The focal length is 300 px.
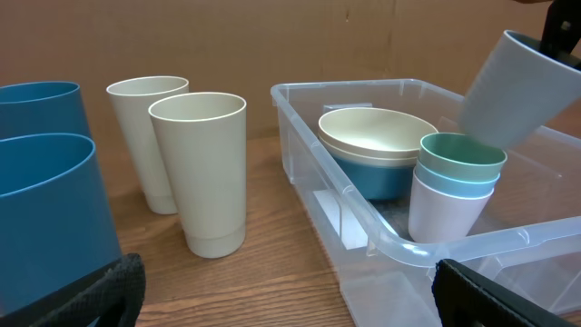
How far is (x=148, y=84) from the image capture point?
0.374 meters

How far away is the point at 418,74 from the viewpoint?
65.7 centimetres

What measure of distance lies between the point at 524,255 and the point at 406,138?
0.296 metres

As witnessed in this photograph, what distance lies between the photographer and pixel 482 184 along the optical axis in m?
0.271

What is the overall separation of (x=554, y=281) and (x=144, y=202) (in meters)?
0.463

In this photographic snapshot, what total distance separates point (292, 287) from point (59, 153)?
0.771 feet

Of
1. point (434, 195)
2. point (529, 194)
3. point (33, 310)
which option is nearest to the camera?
point (33, 310)

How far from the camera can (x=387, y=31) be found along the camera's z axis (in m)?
0.594

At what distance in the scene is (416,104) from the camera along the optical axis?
0.527 m

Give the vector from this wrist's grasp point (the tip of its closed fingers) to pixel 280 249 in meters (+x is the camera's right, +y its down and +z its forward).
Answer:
(-0.013, 0.066, 0.251)

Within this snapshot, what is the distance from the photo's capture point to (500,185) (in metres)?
0.383

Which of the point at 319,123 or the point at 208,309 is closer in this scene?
the point at 208,309

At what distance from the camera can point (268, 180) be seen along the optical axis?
482mm

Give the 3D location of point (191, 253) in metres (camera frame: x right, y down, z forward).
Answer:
(-0.116, 0.103, 0.338)

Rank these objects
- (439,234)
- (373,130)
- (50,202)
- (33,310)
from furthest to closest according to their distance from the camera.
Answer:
(373,130) → (439,234) → (50,202) → (33,310)

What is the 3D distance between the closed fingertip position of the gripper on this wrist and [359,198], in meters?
0.122

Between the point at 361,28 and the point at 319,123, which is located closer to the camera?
the point at 319,123

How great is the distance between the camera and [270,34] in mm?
543

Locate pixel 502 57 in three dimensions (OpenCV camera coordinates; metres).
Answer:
(0.176, -0.089, 0.244)

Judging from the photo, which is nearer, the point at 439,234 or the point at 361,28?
the point at 439,234

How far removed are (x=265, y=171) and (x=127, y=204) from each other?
0.214 meters

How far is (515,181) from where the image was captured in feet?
1.187

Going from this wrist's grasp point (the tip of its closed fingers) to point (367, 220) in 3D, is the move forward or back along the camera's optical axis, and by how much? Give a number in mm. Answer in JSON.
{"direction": "forward", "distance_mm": 93}

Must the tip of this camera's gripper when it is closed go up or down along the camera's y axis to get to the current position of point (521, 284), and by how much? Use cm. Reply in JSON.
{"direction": "down", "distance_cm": 5.6}

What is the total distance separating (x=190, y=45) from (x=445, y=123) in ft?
1.480

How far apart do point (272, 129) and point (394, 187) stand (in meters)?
0.323

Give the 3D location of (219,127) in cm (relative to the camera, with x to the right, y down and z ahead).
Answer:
(-6.2, -3.2, 25.3)
